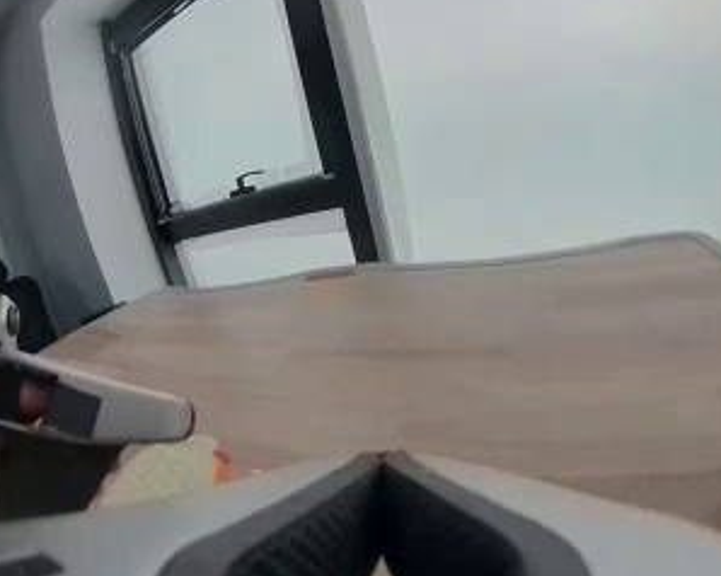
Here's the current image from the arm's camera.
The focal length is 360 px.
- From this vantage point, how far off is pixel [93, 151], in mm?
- The depth is 1147 mm.
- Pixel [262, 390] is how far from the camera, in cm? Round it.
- About 39 cm.
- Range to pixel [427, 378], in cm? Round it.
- Looks like 34 cm.
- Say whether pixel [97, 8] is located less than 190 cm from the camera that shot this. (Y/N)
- Y
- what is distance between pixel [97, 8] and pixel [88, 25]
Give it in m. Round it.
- About 0.10 m, straight-line.
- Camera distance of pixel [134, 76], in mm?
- It's about 1203 mm away.
